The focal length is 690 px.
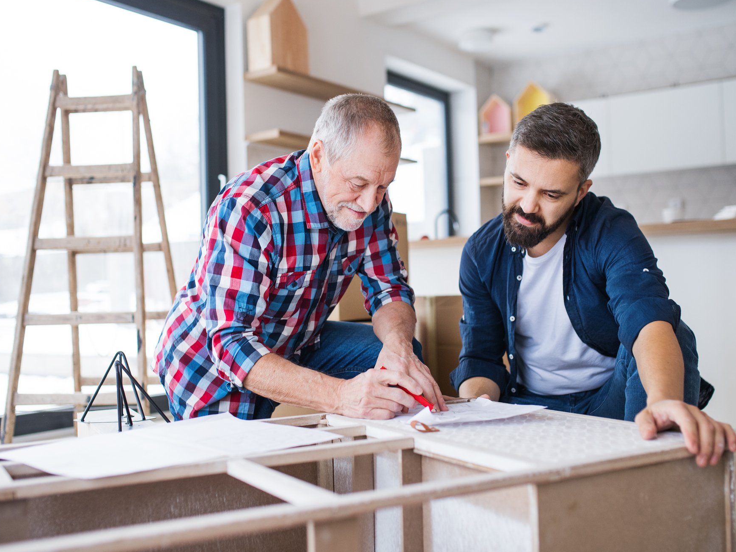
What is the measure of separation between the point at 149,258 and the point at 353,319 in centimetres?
141

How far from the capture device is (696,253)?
2812 mm

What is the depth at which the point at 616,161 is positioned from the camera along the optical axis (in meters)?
5.07

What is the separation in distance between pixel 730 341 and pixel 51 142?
266 cm

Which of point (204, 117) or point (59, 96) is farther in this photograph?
point (204, 117)

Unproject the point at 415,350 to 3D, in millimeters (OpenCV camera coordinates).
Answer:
(112, 178, 1652)

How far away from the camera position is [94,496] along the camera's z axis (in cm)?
95

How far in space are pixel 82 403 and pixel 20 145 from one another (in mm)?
1096

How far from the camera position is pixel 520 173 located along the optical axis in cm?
141

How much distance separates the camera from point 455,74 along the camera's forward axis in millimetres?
5342

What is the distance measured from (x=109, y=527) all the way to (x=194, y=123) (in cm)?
271

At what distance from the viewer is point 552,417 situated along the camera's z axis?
1.05 m

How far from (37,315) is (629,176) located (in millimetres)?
4405

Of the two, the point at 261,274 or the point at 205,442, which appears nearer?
the point at 205,442

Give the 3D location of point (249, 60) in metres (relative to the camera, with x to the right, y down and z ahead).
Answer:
(-0.58, -1.06, 3.41)

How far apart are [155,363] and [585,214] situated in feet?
3.25

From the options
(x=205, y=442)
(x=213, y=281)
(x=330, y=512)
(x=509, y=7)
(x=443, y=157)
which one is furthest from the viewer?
(x=443, y=157)

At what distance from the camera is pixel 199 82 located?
134 inches

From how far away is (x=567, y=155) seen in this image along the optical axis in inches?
53.5

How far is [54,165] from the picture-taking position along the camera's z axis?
8.28ft

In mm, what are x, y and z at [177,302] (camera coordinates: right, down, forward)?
(-428, 60, 1557)

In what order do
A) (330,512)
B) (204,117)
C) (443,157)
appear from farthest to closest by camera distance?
(443,157) > (204,117) > (330,512)
